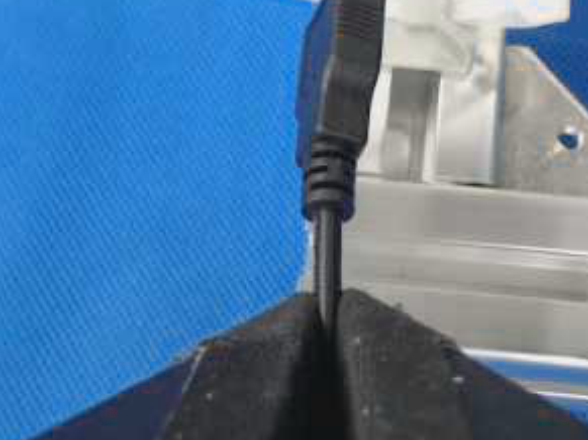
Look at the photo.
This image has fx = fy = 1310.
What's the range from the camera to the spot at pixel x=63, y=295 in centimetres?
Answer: 24.3
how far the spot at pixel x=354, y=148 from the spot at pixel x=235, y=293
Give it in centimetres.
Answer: 8.2
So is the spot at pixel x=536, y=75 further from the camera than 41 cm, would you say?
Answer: no
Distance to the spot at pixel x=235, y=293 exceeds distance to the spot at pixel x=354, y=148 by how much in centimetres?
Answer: 7.7
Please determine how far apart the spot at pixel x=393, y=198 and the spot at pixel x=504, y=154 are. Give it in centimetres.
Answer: 2.1
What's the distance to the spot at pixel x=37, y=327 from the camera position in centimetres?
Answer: 24.1
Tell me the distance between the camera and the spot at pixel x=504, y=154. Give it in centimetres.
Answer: 22.1
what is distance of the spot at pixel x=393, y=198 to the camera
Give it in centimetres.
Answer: 21.6
